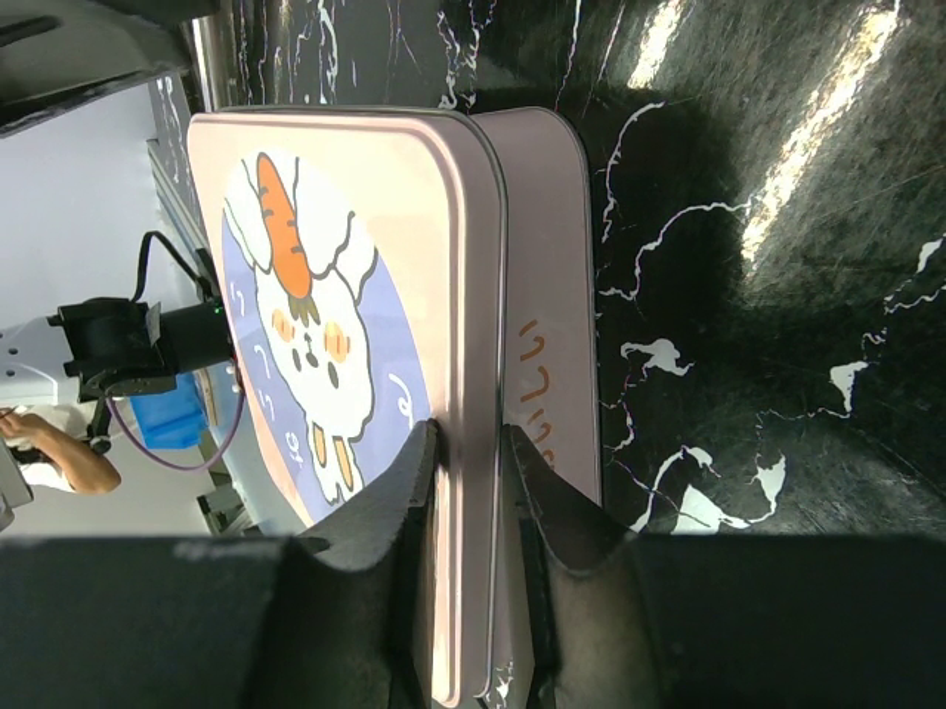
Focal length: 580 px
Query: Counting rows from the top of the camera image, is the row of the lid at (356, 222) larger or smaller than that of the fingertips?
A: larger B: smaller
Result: B
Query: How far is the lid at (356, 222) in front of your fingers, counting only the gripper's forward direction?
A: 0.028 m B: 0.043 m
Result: B
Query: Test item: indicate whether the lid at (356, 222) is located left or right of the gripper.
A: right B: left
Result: B
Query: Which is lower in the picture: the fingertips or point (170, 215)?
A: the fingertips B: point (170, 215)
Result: A
